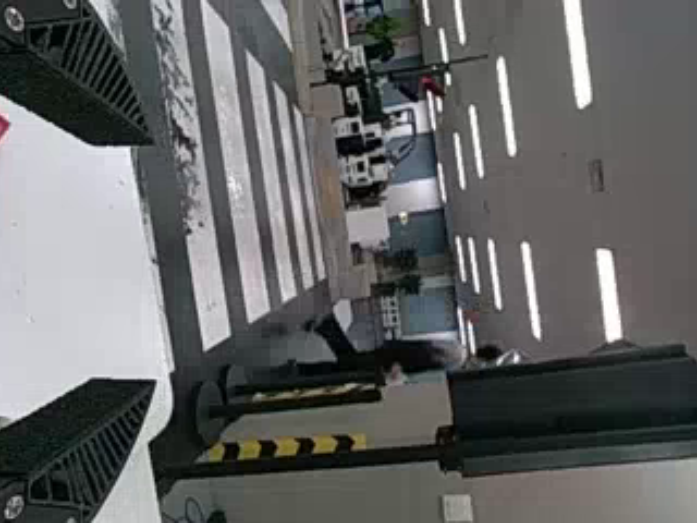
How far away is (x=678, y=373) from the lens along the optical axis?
4.716 ft

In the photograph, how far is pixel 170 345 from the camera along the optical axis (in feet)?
6.919

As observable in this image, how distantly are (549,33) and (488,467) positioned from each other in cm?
431.2

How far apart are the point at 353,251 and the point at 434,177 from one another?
21.562ft

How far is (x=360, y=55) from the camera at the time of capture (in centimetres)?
901.8

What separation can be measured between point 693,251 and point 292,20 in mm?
5548

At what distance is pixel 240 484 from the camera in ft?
7.691

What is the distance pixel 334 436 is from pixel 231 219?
158.7 centimetres

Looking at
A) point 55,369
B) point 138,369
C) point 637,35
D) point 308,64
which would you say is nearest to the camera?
point 55,369

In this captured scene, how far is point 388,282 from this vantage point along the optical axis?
50.319 feet

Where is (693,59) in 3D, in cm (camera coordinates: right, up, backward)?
(181.7, 106.7, -258.7)

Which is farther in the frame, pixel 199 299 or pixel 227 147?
pixel 227 147

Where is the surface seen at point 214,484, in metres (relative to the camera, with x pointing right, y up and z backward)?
(-0.676, -1.123, -2.335)

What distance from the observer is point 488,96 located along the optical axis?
282.21 inches

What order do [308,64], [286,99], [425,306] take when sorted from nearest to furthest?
[286,99] → [308,64] → [425,306]

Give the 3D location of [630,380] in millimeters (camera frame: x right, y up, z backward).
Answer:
(837, -354, -1454)

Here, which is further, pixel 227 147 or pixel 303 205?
pixel 303 205

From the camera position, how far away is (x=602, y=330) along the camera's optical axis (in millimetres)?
4188

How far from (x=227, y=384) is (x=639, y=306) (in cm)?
291.1

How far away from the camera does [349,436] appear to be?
227.9 cm

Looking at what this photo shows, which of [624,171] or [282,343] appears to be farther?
[282,343]

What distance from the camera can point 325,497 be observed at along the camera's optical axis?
90.01 inches

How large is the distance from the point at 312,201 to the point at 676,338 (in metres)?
4.207
